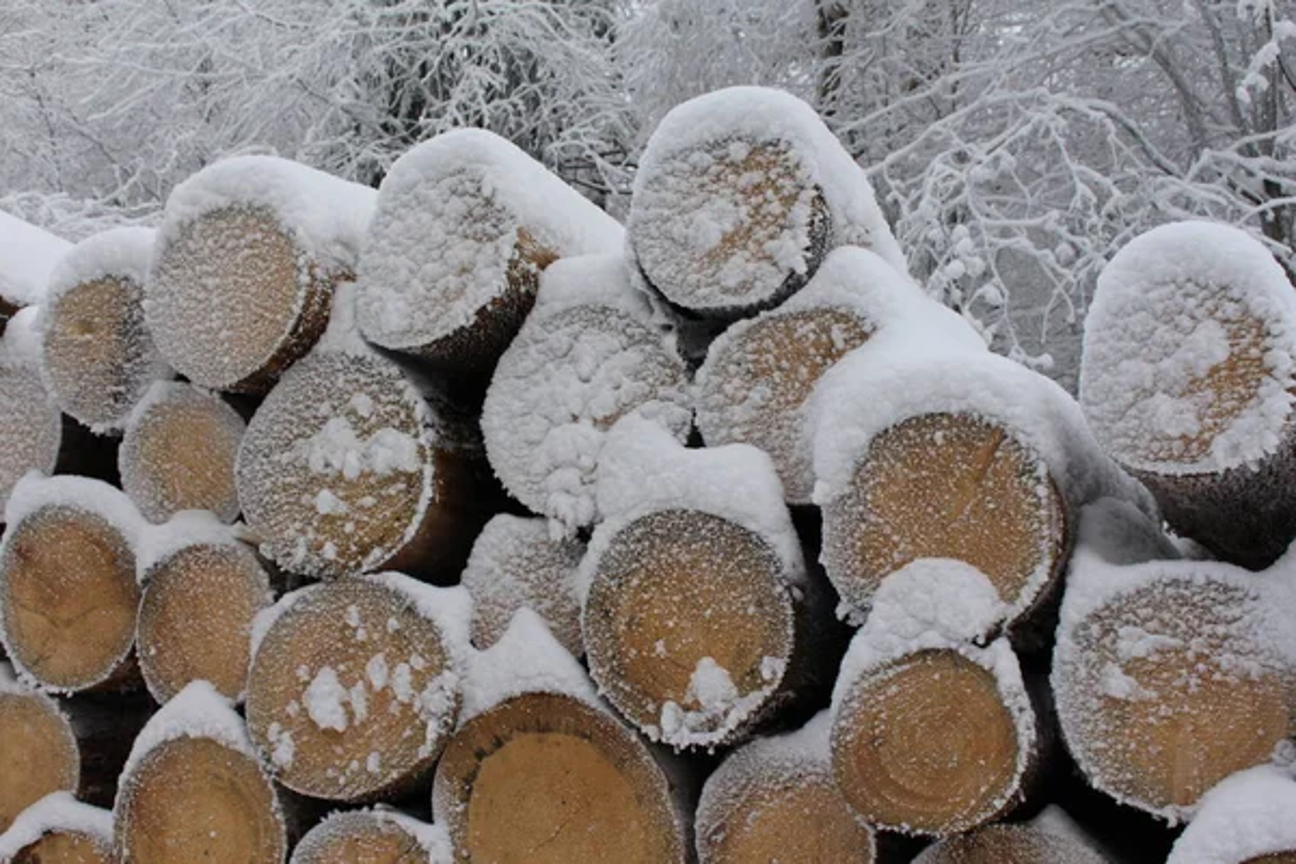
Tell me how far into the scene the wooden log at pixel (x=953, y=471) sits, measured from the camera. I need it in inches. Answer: ~120.3 in
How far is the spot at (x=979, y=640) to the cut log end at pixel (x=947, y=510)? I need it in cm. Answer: ~21.5 cm
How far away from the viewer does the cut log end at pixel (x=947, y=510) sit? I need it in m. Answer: ~3.062 m
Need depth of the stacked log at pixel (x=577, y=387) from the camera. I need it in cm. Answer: ~347.7 cm
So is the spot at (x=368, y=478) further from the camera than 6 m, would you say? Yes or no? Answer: no
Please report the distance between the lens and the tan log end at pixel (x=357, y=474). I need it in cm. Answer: ~351.8 cm
